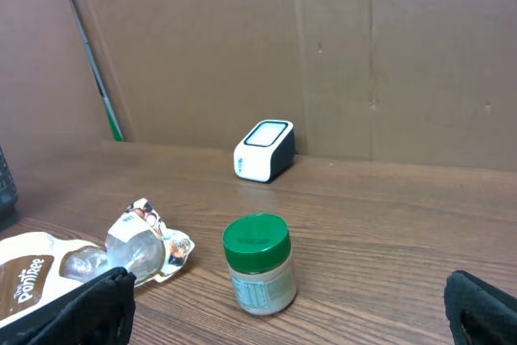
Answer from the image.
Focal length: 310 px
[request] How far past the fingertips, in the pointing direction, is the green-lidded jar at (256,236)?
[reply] 179 millimeters
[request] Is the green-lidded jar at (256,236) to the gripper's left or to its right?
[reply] left
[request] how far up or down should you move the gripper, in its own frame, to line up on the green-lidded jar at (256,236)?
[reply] down: 113 millimeters
